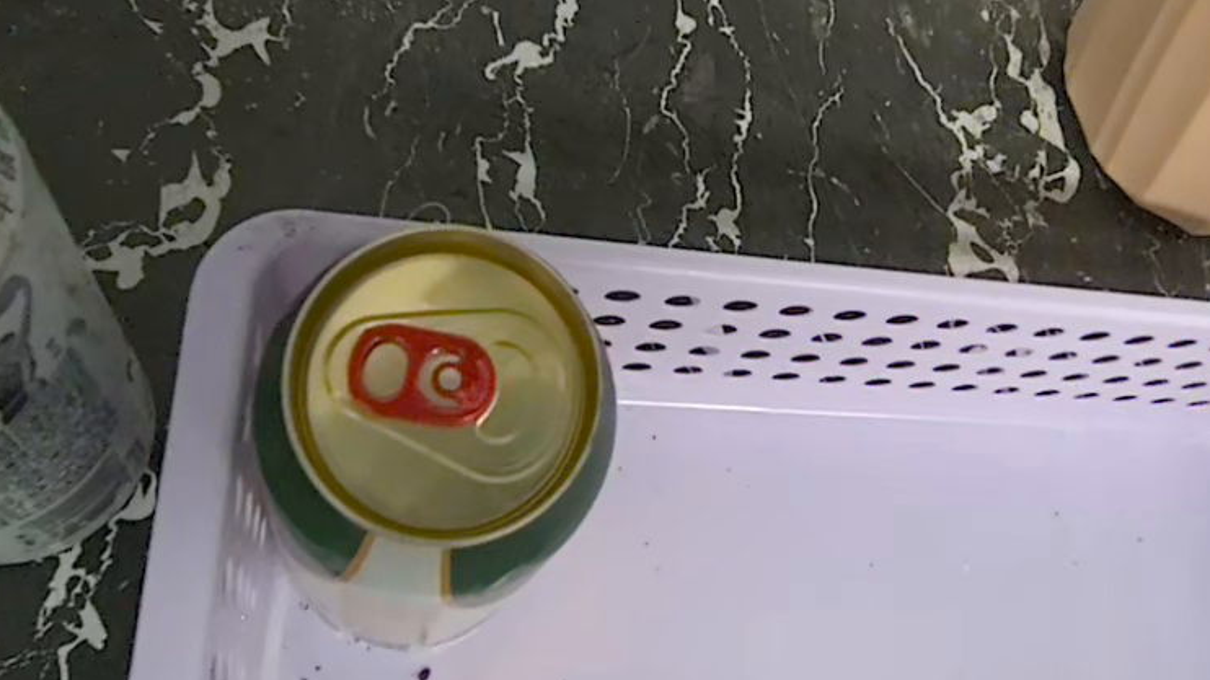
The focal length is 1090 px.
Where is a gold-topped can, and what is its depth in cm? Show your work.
Pixel: (436, 388)
Edges: (305, 297), (546, 558)
Size in pixels = sqrt((546 - 305)**2 + (558 - 297)**2) = 355 px
True size ~ 6.0 cm
Depth = focal length * true size / size in pixels = 1090 * 6.0 / 355 = 18.4 cm
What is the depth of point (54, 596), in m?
0.259
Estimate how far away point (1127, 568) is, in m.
0.357
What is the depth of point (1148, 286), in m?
0.402
